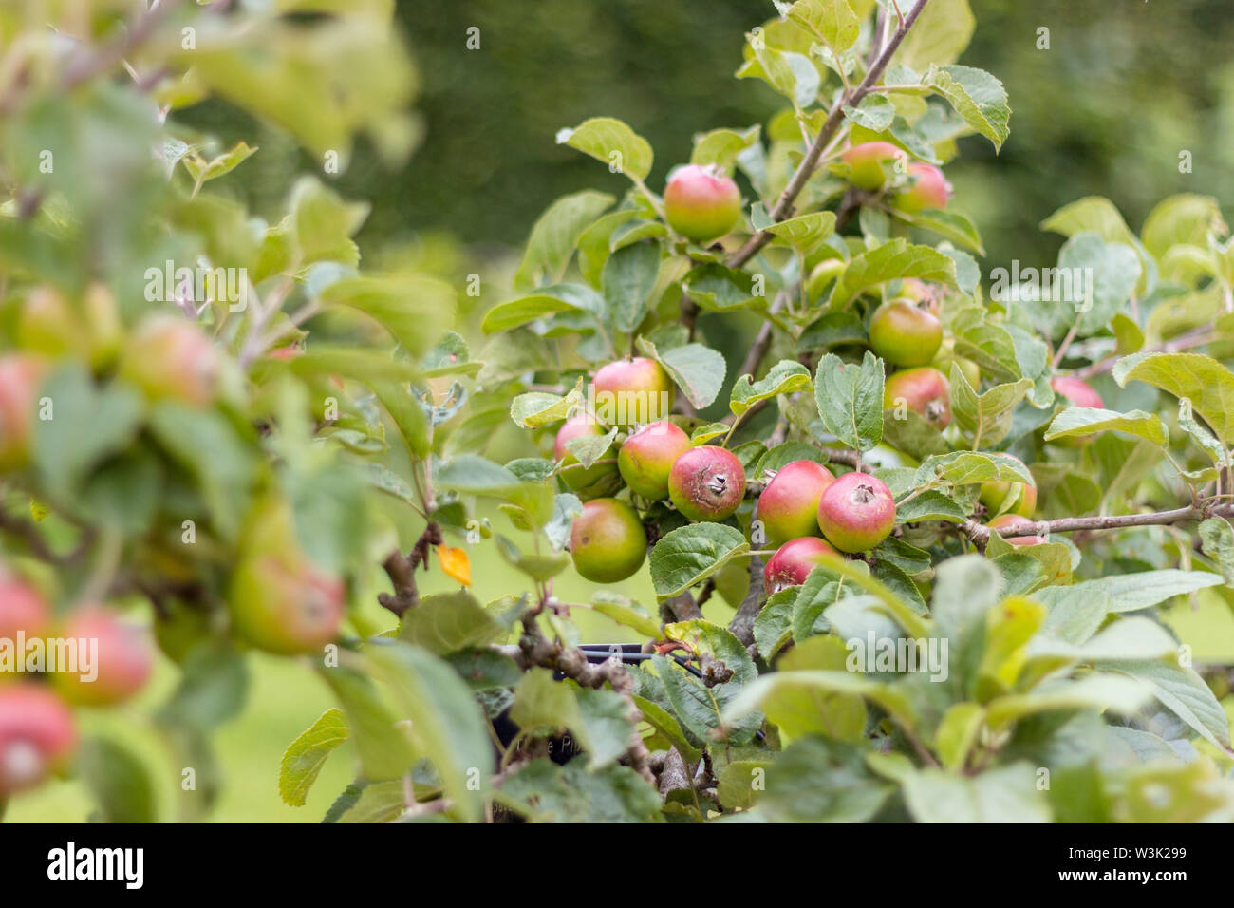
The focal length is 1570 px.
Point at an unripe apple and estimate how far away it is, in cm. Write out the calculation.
Location: (282, 587)
Opposite edges: (255, 506), (303, 652)
Span in the image = √((303 − 255)² + (652 − 506)²) = 154 px
True span ≈ 5.3 cm
Distance from the camera = focal length × true span / span in the image = 1570 × 5.3 / 154 = 54.0 cm
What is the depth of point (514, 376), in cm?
99.2
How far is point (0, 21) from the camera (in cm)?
57.7
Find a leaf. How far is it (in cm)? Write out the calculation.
Location: (1131, 588)
Opposite edges: (1037, 598), (1220, 578)
Span in the image = √((1220 − 1037)² + (598 − 578)²) = 184 px
True span ≈ 8.7 cm
Distance from the camera = focal length × true span / span in the image = 1570 × 8.7 / 184 = 74.2 cm
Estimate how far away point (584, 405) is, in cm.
87.1
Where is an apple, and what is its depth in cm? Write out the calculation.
Location: (794, 501)
Opposite edges: (769, 543), (814, 463)
Span in the image = √((814 − 769)² + (543 − 463)²) = 92 px
True span ≈ 4.8 cm
Distance from the camera = focal length × true span / span in the image = 1570 × 4.8 / 92 = 81.9 cm
